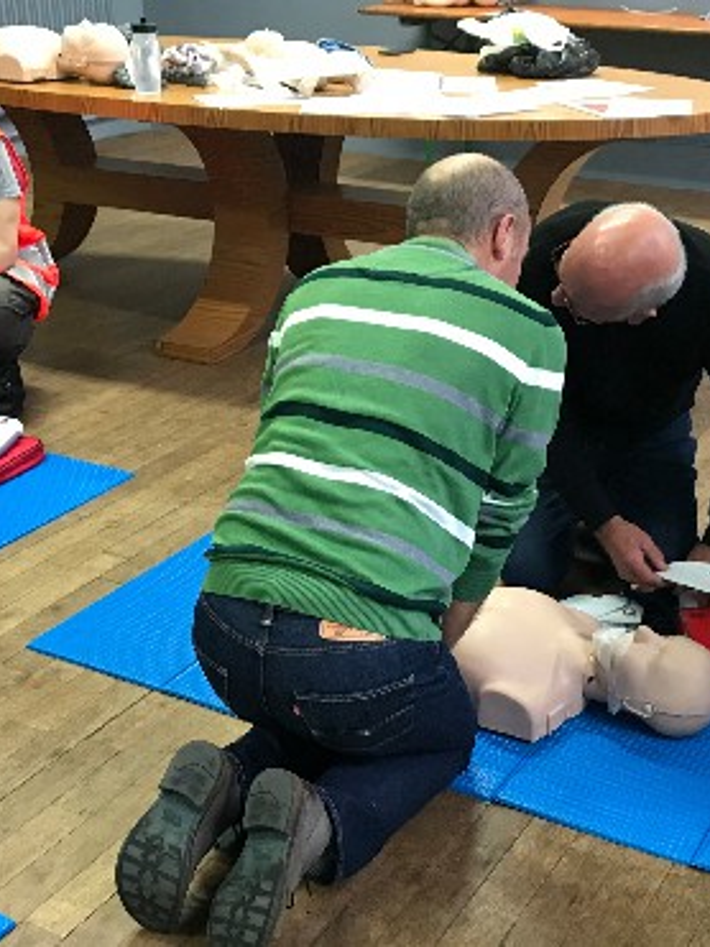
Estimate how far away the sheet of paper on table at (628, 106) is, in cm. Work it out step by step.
Opposite edges: (564, 106), (693, 106)
Physical span ≈ 31.0 cm
Apparent span = 693 - 564 = 129 px
Focal length ≈ 1380 px
Depth = focal length × physical span / apparent span = 1380 × 31.0 / 129 = 331.6 cm
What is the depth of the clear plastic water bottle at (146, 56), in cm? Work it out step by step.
Opposite edges: (144, 18), (146, 95)
Physical span ≈ 19.4 cm
Apparent span = √((146 - 144)² + (95 - 18)²) = 77 px
Depth = focal length × physical span / apparent span = 1380 × 19.4 / 77 = 347.7 cm
